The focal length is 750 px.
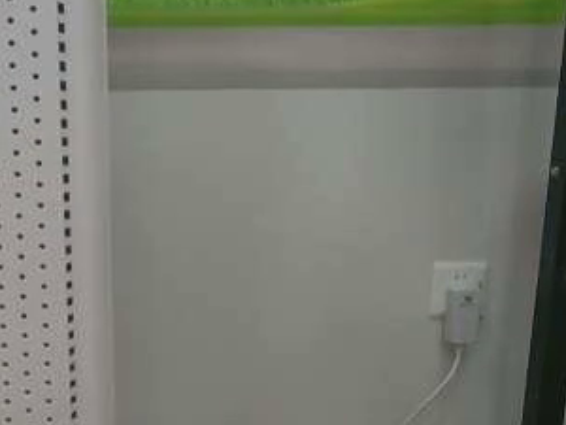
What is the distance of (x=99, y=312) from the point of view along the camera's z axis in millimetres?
594

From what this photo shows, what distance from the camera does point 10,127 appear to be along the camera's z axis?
553mm

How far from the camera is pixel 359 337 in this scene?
1177 mm

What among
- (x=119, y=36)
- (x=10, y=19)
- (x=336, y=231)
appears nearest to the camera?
(x=10, y=19)

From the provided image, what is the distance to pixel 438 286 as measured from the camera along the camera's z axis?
1181 millimetres

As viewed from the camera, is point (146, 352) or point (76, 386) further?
point (146, 352)

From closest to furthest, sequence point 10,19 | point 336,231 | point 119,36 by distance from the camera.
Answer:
point 10,19, point 119,36, point 336,231

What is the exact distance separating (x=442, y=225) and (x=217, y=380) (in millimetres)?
416

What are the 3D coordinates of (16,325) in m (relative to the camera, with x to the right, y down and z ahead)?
(-0.213, 0.089, 0.565)

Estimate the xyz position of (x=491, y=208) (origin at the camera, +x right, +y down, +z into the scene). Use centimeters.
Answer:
(31.0, -0.1, 119.3)

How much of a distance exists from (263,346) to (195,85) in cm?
40.5

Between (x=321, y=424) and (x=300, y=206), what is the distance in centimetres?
35.0

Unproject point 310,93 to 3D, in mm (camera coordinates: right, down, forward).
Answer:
(35, -169, 1126)

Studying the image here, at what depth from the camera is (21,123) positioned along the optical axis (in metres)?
0.55

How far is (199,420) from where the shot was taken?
1146 millimetres

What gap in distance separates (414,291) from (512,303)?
0.16 metres

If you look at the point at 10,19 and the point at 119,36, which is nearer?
the point at 10,19

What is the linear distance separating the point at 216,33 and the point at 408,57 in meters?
0.28

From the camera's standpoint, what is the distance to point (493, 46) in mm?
1166

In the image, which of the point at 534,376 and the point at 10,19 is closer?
the point at 10,19

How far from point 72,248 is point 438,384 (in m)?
0.80

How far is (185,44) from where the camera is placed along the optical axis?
108.6 cm

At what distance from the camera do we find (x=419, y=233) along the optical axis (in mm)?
1177
